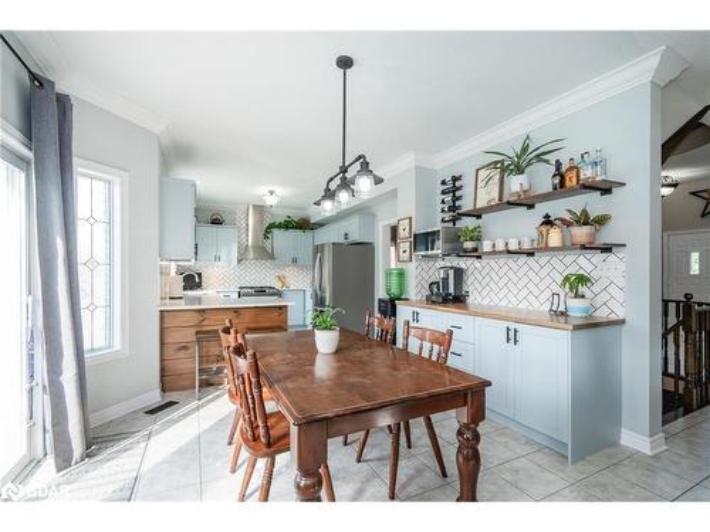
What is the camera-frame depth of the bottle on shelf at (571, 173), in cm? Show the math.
Edges: (571, 158), (571, 188)
Actual span parallel to the image plane ≈ 22.8 cm
Span in the image = 188 − 158 = 30 px
Focal length ≈ 330 px
Depth = focal length × actual span / span in the image = 330 × 22.8 / 30 = 250.8 cm
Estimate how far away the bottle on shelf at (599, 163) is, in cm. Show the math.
Edges: (598, 148), (599, 178)
Actual span parallel to the image plane ≈ 21.5 cm
Span in the image = √((599 − 598)² + (178 − 148)²) = 30 px
Depth = focal length × actual span / span in the image = 330 × 21.5 / 30 = 236.5 cm
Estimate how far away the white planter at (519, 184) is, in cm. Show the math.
Edges: (519, 174), (519, 196)
Actual span parallel to the image plane ≈ 19.1 cm
Span in the image = 196 − 174 = 22 px
Depth = focal length × actual span / span in the image = 330 × 19.1 / 22 = 286.5 cm
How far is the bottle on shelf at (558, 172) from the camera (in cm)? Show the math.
Edges: (557, 158), (557, 190)
Actual span parallel to the image plane ≈ 24.6 cm
Span in the image = 190 − 158 = 32 px
Depth = focal length × actual span / span in the image = 330 × 24.6 / 32 = 253.7 cm
